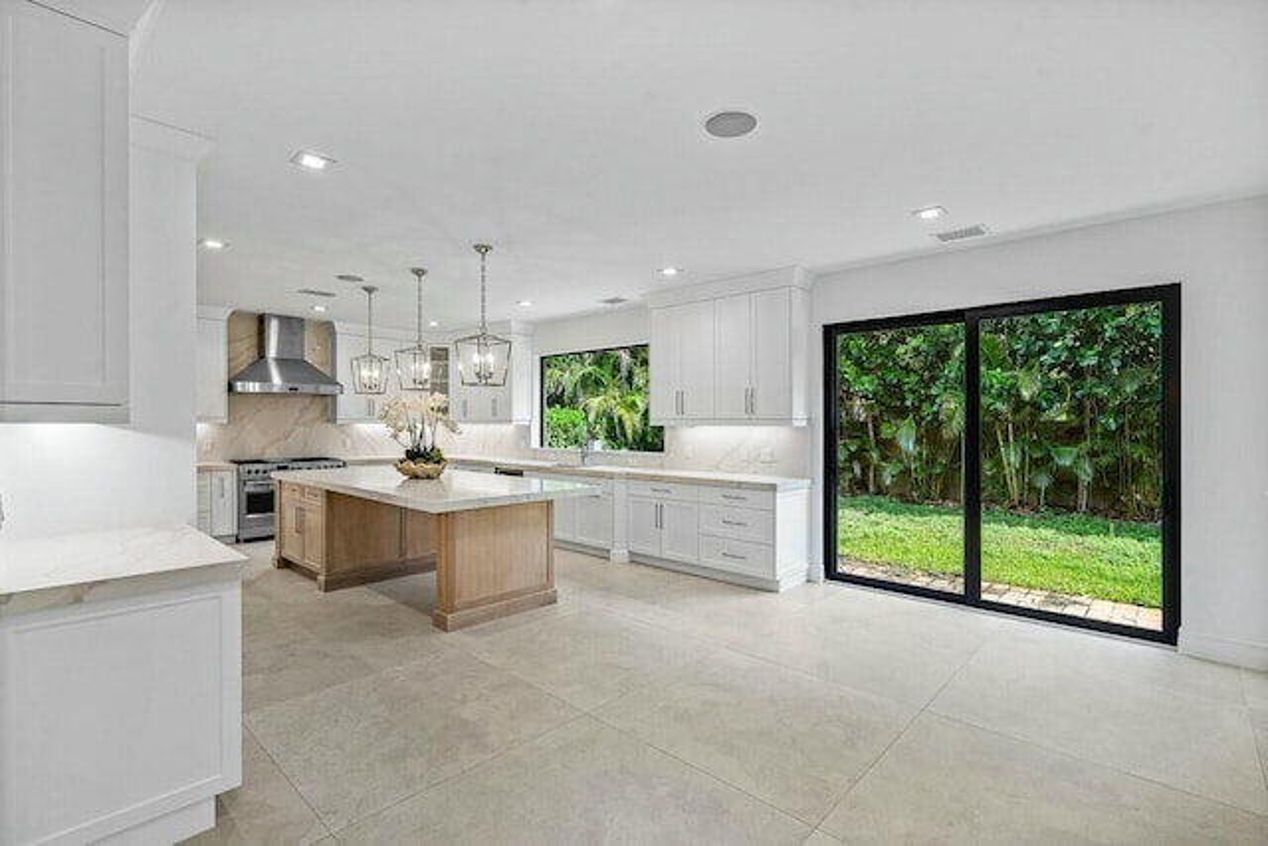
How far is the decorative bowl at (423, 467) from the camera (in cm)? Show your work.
Opposite edges: (394, 466), (445, 469)
True size: about 39.0 cm
Size in pixels = sqrt((445 - 394)^2 + (469 - 466)^2) = 51 px
Focal length: about 640 px
Depth = focal length * true size / size in pixels = 640 * 39.0 / 51 = 489.4 cm
